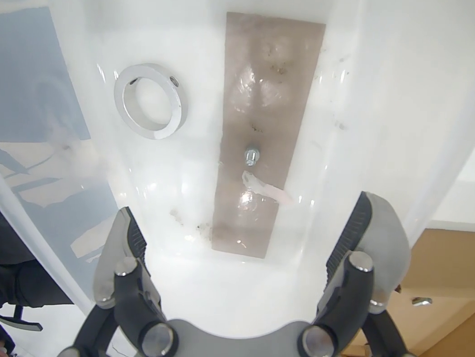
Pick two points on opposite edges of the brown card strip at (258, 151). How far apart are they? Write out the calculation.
Physical size ≈ 21.4 cm
Opposite edges: (245, 254), (276, 18)
Size in pixels = √((276 − 245)² + (254 − 18)²) = 238 px
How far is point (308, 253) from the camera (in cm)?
23.9
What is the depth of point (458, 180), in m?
0.167
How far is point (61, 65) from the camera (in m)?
0.146
